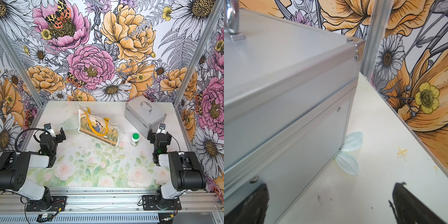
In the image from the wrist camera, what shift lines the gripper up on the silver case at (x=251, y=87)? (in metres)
Left by 0.041 meters, then up by 0.072 meters.

